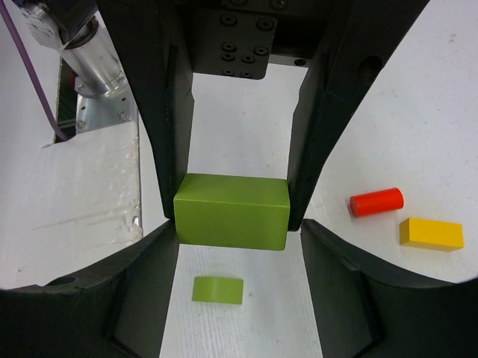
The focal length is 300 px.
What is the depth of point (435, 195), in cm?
33.0
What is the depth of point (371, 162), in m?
0.354
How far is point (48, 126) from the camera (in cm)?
42.2
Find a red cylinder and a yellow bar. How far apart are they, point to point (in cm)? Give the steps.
Red cylinder: at (376, 201), depth ≈ 31.5 cm
Yellow bar: at (431, 233), depth ≈ 29.4 cm
Difference in the image plane ≈ 5.6 cm
Depth difference = 31.5 - 29.4 = 2.1 cm
Straight-line distance = √(difference in the image plane² + depth difference²) = √(5.6² + 2.1²) = 6.0 cm
